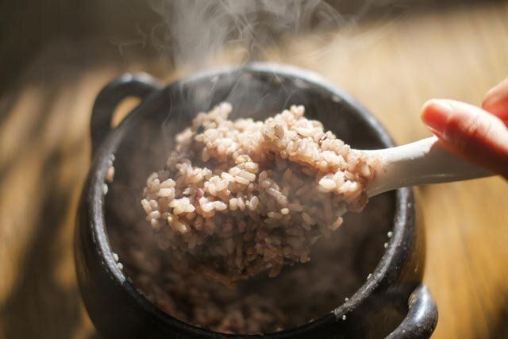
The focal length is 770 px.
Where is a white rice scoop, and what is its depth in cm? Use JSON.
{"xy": [419, 167], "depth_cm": 34.0}
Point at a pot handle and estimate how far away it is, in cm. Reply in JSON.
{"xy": [114, 99], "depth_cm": 40.3}
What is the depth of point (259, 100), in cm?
41.4
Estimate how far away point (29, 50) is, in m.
0.535
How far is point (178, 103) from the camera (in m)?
0.401
